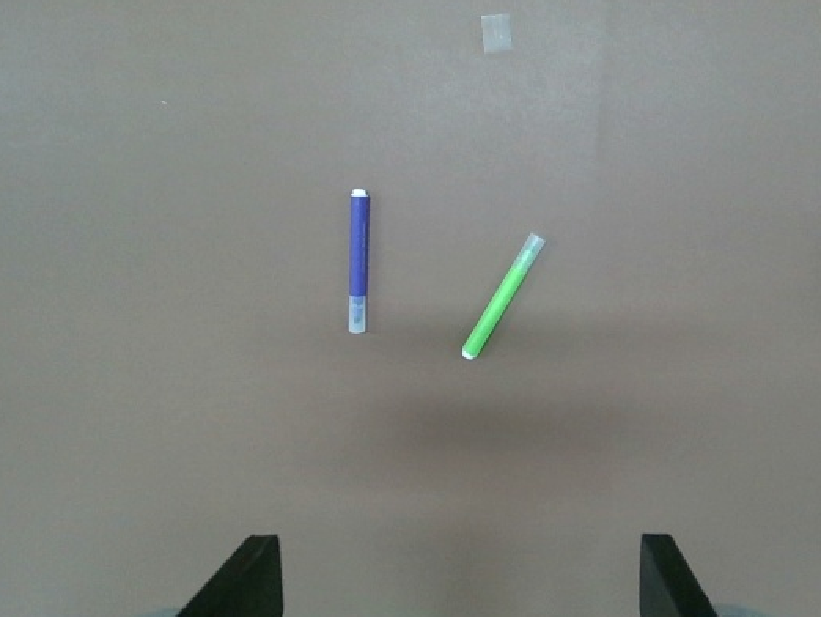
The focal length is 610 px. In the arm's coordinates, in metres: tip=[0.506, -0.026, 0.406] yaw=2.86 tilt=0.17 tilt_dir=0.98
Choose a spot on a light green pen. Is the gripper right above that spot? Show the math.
Light green pen: pixel (504, 296)
Spot straight below the gripper: (510, 278)
Error right in the image ≈ -0.006 m
Error up in the image ≈ -0.016 m
Image right, in the arm's axes = (cos(yaw), sin(yaw)) = (cos(2.86), sin(2.86)) = (-0.961, 0.278)
Image up, in the arm's axes = (-sin(yaw), cos(yaw)) = (-0.278, -0.961)
Move = error right × image right + error up × image up = -0.006 × (-0.961, 0.278) + (-0.016) × (-0.278, -0.961) = (0.010, 0.014) m
Goal = tip + move = (0.506, -0.026) + (0.010, 0.014) = (0.516, -0.012) m
Length of the move = √(0.010² + 0.014²) = 0.017 m
Lined up (within 0.02 m)? 0.017 < 0.02, so yes
